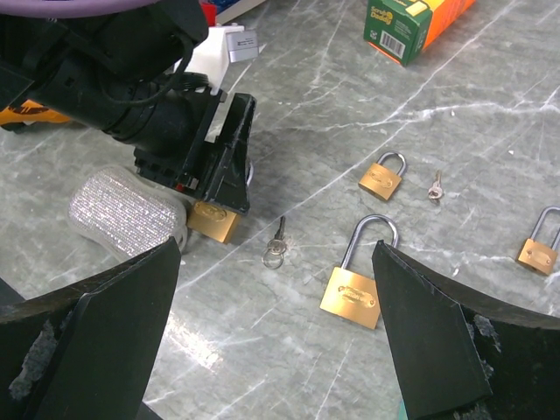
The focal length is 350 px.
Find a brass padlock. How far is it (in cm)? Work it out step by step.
Pixel: (380, 181)
Endpoints: (372, 165), (399, 182)
Apparent span = √((399 - 372)² + (182 - 165)²) = 32 px
Real span ≈ 3.4 cm
Distance = focal length × real span / apparent span = 350 × 3.4 / 32 = 37.2 cm
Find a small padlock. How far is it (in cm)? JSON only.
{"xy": [535, 255], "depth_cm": 33.5}
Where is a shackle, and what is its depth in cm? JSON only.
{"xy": [370, 218], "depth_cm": 36.7}
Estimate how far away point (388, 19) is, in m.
0.39
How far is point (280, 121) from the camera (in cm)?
42.6
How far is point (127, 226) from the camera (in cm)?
38.6
